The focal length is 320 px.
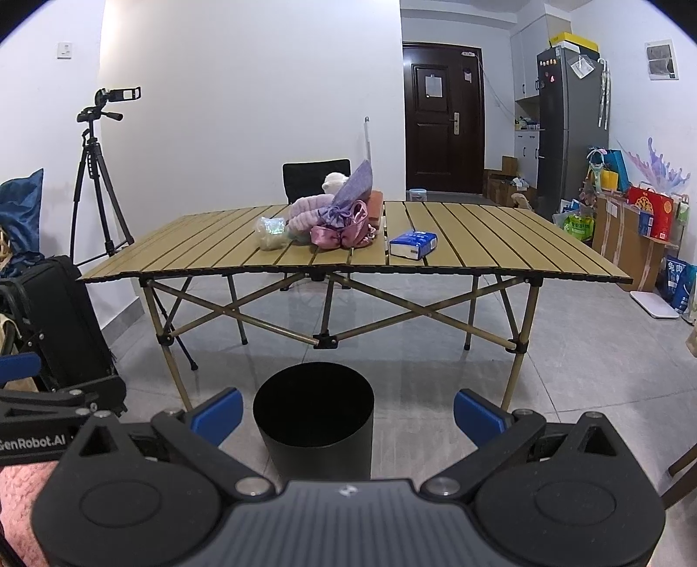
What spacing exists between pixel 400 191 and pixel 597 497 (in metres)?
2.143

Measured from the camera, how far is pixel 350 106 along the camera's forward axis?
174.2 cm

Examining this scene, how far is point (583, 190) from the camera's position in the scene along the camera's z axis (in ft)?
6.628

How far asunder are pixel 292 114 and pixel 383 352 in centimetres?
165.9

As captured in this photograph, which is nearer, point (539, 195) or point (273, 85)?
point (273, 85)

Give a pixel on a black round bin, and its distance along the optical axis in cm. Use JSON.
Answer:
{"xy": [314, 415], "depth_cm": 68.0}

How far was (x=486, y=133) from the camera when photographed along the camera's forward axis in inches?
139.42

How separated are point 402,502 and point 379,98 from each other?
85.14 inches

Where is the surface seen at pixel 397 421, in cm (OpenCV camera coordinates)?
(12.5, 28.3, 82.8)

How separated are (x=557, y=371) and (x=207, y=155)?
2405 mm

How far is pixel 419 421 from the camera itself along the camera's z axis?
0.821m

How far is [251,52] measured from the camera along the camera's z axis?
5.116 ft

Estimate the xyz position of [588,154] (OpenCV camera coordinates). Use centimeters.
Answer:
(208.1, -140.7, 199.2)

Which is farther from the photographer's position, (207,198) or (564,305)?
(207,198)

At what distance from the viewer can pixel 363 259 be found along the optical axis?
1.634ft

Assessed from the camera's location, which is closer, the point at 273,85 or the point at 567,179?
the point at 273,85

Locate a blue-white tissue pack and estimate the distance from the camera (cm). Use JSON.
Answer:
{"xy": [413, 243], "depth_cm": 48.7}

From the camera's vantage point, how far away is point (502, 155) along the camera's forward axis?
3.647 meters

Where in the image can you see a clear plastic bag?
(270,231)

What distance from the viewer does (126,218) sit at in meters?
2.217

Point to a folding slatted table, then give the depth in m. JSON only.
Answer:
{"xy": [501, 236], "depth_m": 0.607}
